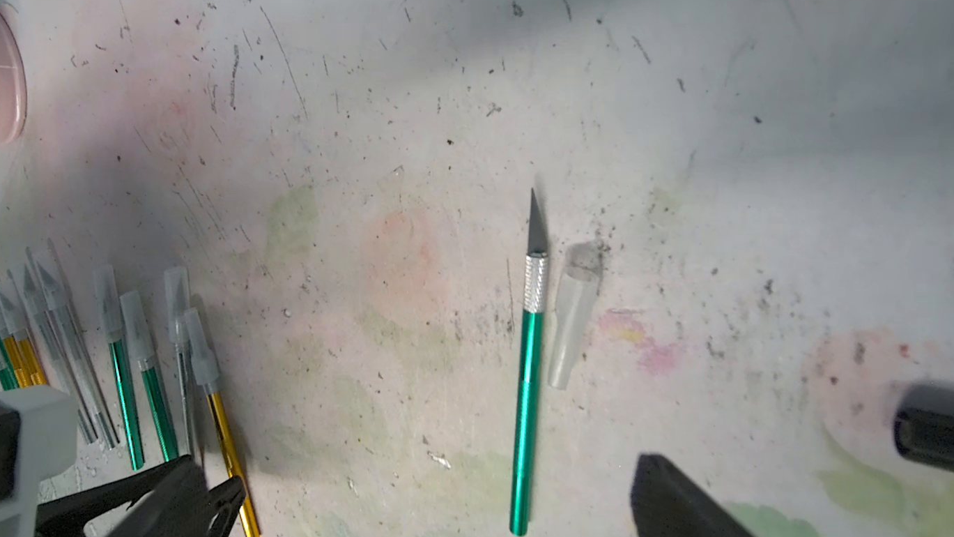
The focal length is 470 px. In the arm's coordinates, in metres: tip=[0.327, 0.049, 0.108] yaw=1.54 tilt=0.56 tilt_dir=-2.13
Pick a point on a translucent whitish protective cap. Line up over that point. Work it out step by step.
Translucent whitish protective cap: at (578, 287)
Spot straight below the gripper: (533, 311)
Offset right in the image ≈ 0.015 m
Offset up in the image ≈ 0.011 m
Image right, in the arm's axes = (cos(yaw), sin(yaw)) = (cos(1.54), sin(1.54)) = (0.031, 1.000)
Image up, in the arm's axes = (-sin(yaw), cos(yaw)) = (-1.000, 0.031)
Move = offset right × image right + offset up × image up = 0.015 × (0.031, 1.000) + 0.011 × (-1.000, 0.031) = (-0.011, 0.015) m
Target = tip + move = (0.327, 0.049) + (-0.011, 0.015) = (0.316, 0.064) m
Length of the move = √((-0.011)² + 0.015²) = 0.019 m
Lined up before the move (within 0.02 m)? 0.019 < 0.02, so yes
